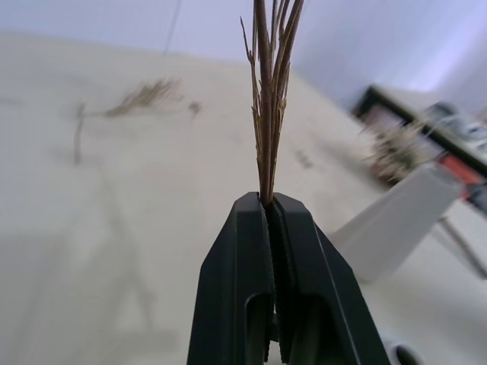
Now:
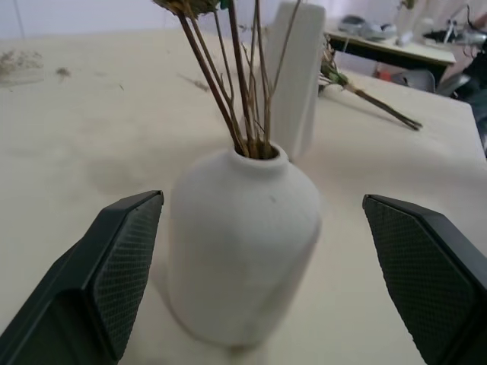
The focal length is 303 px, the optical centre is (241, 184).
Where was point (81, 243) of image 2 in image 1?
on the gripper
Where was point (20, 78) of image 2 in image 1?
[163, 106]
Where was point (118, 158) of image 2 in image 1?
hidden
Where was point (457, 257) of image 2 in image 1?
on the gripper
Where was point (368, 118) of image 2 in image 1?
[441, 247]
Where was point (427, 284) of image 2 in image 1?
on the gripper
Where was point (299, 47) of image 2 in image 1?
[424, 207]
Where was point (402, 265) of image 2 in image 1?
on the gripper
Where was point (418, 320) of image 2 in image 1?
on the gripper
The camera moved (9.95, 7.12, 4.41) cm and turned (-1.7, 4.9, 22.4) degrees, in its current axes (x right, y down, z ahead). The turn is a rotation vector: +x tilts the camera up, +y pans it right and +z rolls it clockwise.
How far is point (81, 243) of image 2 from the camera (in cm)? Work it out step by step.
In image 1: it moves with the camera, so can't triangulate
Depth ≈ 6.6 cm
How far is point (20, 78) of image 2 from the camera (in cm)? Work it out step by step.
In image 1: (163, 106)
Lens distortion: small
With the camera's turn undone = (163, 106) rotated by (1.7, -4.9, -22.4) degrees = (108, 136)
Disparity in x = 108 - 20 = 88 px
Pixels from centre = 108 - 241 = -133 px
Depth = (focal length * move right - pixels from centre * move ahead) / disparity = (303 * 9.95 - (-133) * 4.41) / 88 = (3014.85 - (-586.53)) / 88 = 3601.38 / 88 = 40.9 cm
